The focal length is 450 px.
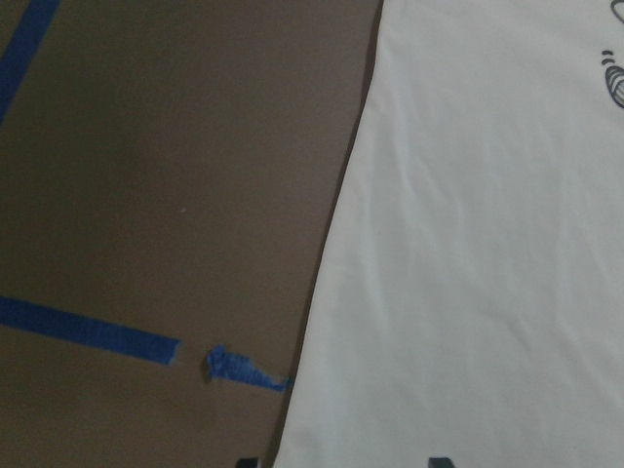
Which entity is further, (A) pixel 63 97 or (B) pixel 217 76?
(B) pixel 217 76

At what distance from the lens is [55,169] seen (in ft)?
0.572

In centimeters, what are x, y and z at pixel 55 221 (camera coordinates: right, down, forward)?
(-9.7, -0.6, 17.1)

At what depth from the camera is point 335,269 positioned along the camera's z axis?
0.201m

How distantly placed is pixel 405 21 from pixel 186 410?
0.211 meters

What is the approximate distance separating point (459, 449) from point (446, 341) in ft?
0.158

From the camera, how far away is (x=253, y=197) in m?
0.196

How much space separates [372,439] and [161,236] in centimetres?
12.3

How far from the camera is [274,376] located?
18.7cm

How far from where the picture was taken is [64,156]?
0.578 ft

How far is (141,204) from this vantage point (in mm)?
182

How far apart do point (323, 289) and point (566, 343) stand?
133mm

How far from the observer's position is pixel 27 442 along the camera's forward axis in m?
0.158

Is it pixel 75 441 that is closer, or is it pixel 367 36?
pixel 75 441

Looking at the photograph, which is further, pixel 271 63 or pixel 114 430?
pixel 271 63

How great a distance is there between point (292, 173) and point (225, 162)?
0.098ft

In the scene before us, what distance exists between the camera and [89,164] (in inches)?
7.02

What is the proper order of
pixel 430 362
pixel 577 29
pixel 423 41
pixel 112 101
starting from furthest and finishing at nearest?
pixel 577 29
pixel 423 41
pixel 430 362
pixel 112 101

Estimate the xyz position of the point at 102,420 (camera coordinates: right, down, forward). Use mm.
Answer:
(-77, 67, 166)

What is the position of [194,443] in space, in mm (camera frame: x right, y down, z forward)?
(-45, 79, 174)

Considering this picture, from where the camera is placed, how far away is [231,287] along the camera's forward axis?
187 millimetres

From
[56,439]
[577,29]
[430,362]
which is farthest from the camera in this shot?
[577,29]

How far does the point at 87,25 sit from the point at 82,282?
10.6cm
